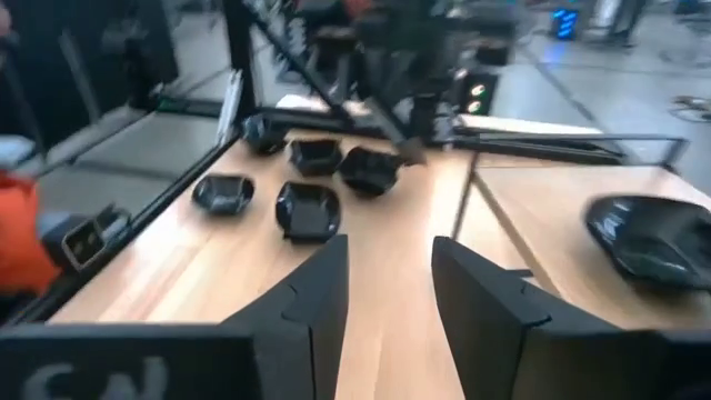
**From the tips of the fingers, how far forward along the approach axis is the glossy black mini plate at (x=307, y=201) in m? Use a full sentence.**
Along where the gripper points, the separation between its tips and the glossy black mini plate at (x=307, y=201) is 0.398 meters.

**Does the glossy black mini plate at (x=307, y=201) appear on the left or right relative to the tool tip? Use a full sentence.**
The lateral correction needed for the glossy black mini plate at (x=307, y=201) is to the left.

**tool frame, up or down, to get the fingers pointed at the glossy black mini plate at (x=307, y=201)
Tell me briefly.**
You'd move down.

